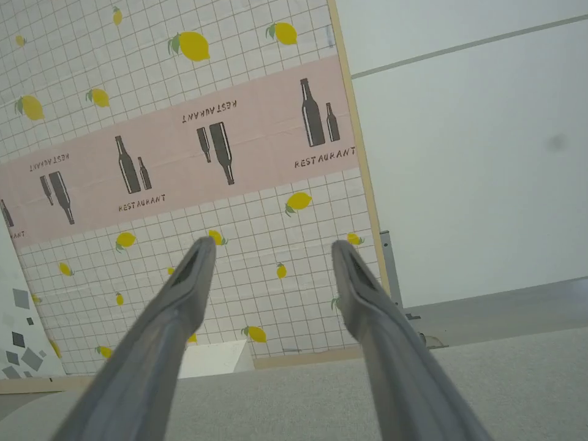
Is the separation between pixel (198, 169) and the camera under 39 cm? no
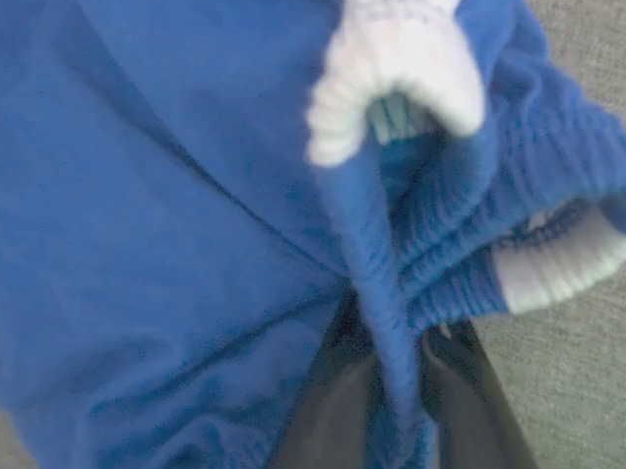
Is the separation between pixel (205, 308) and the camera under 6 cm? no
